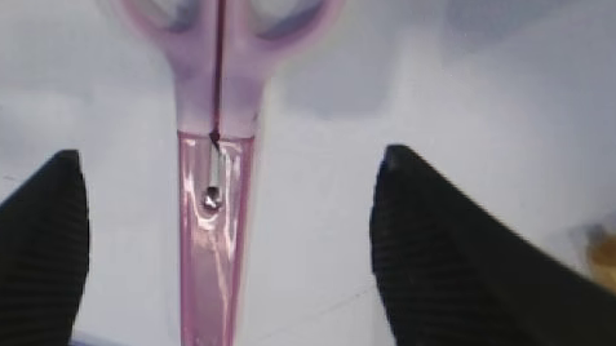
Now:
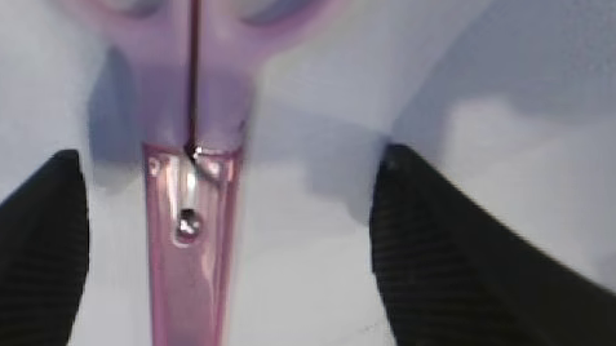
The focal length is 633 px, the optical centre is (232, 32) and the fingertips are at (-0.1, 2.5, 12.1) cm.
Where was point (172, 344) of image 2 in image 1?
[196, 304]
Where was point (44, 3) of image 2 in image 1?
[106, 23]
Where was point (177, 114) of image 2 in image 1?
[205, 108]
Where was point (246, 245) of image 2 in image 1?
[258, 220]
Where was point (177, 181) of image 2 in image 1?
[204, 163]
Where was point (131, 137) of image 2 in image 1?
[169, 127]
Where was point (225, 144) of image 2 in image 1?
[242, 133]
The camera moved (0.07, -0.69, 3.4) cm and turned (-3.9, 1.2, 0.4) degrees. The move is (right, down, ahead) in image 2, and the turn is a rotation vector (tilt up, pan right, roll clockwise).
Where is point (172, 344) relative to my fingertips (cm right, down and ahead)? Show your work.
In image 1: (196, 304)
Lens distortion: small
Corrected for the turn = (196, 304) rotated by (3.9, -1.2, -0.4) degrees = (186, 255)
Disparity in y = 255 − 344 = -89 px
Pixels from centre = 255 − 32 = 223 px
Depth = (focal length × move down − pixels from centre × move ahead) / disparity = (633 × (-0.69) − 223 × 3.4) / (-89) = (-436.77 − 758.2) / (-89) = -1194.97 / (-89) = 13.4 cm
Right of the camera = (x − centre x) × depth / focal length = (172 − 232) × 13.4 / 633 = -1.3 cm
Down from the camera = (y − centre y) × depth / focal length = (344 − 32) × 13.4 / 633 = 6.6 cm
From the fingertips = (right, down, depth) − fingertips = (-1.3, 6.6, 13.4) − (-0.1, 2.5, 12.1) = (-1.2, 4.1, 1.3) cm
Would the fingertips close on that exact spot? no
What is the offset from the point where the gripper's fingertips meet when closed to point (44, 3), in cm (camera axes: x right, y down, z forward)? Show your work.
In image 1: (106, 23)
Lens distortion: small
Corrected for the turn = (106, 23) rotated by (3.9, -1.2, -0.4) degrees = (92, -19)
Disparity in x = 92 − 44 = 48 px
Pixels from centre = 92 − 232 = -140 px
Depth = (focal length × move right − pixels from centre × move ahead) / disparity = (633 × 0.07 − (-140) × 3.4) / 48 = (44.31 − (-476)) / 48 = 520.31 / 48 = 10.8 cm
Right of the camera = (x − centre x) × depth / focal length = (44 − 232) × 10.8 / 633 = -3.2 cm
Down from the camera = (y − centre y) × depth / focal length = (3 − 32) × 10.8 / 633 = -0.5 cm
From the fingertips = (right, down, depth) − fingertips = (-3.2, -0.5, 10.8) − (-0.1, 2.5, 12.1) = (-3.1, -3.0, -1.3) cm
Would the fingertips close on that exact spot? no
